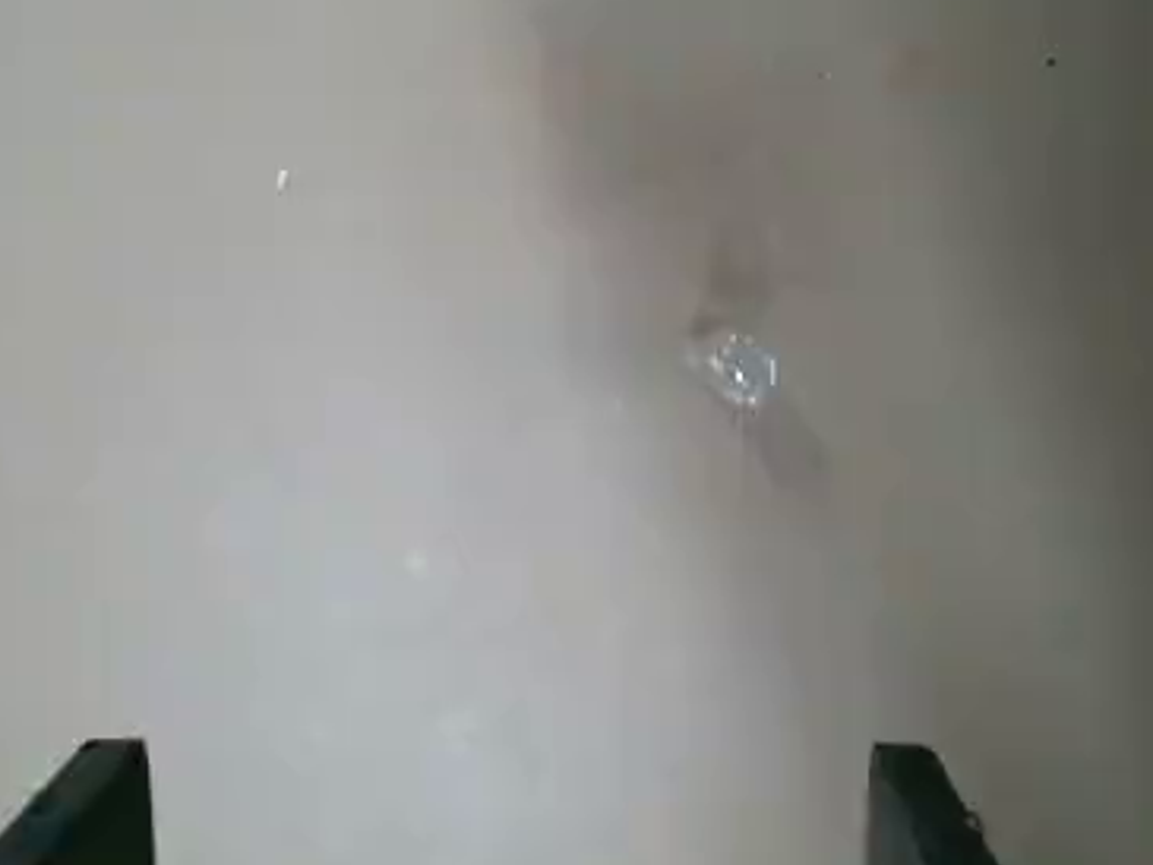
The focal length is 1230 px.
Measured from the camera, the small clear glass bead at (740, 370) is 53.4 centimetres away.
